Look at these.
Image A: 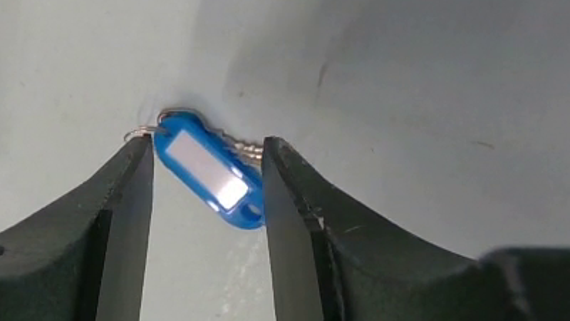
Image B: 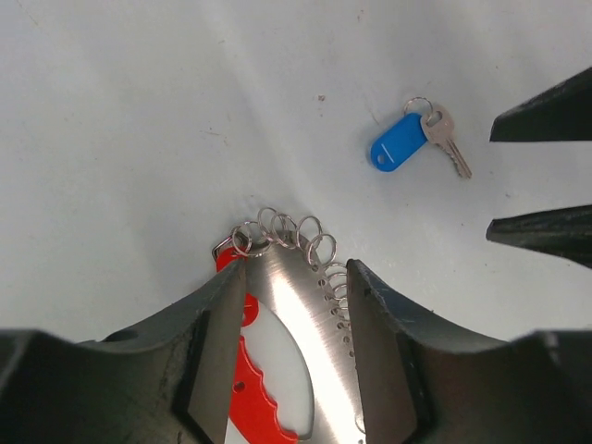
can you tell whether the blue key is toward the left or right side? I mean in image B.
right

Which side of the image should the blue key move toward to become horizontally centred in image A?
right

